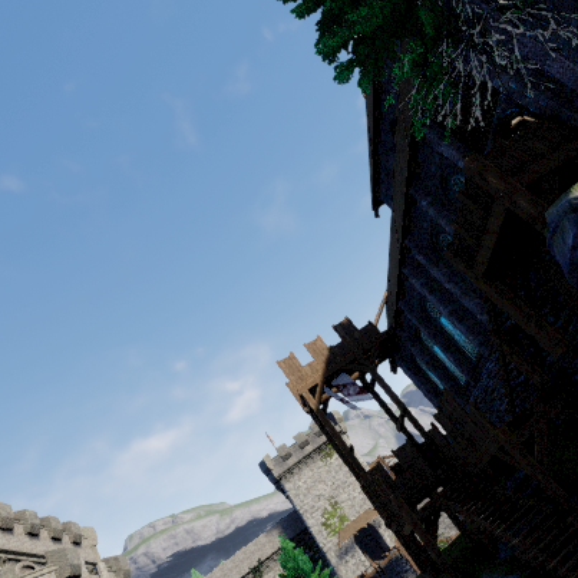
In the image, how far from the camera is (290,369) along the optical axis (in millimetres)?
26452

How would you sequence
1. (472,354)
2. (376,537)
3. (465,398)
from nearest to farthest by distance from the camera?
(472,354) < (465,398) < (376,537)

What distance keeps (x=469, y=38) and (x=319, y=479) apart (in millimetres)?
54335

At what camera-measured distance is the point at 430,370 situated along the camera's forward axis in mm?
24977

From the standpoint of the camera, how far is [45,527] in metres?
38.5

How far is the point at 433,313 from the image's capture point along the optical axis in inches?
877

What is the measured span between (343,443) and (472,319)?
954 centimetres

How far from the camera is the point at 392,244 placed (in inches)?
974

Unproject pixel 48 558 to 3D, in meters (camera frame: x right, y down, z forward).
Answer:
(-14.84, 17.07, 30.21)

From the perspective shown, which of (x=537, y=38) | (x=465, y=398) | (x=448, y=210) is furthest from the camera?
(x=465, y=398)

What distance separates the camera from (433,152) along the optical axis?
15998 mm

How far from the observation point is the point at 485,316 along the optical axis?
17362 millimetres

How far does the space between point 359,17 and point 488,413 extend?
1827 cm

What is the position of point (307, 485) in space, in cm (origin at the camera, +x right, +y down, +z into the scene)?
(257, 2400, 5457)

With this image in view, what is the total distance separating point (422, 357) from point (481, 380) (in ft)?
16.0

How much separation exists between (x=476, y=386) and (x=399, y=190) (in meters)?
10.2

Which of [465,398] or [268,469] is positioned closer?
[465,398]

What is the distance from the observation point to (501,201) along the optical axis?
9.38 m

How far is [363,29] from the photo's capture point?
9.17 m

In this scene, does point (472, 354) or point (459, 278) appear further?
point (472, 354)

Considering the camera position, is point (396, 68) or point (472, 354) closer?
point (396, 68)

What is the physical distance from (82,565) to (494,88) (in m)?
36.6

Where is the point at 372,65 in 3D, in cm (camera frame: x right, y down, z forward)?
(181, -462, 970)
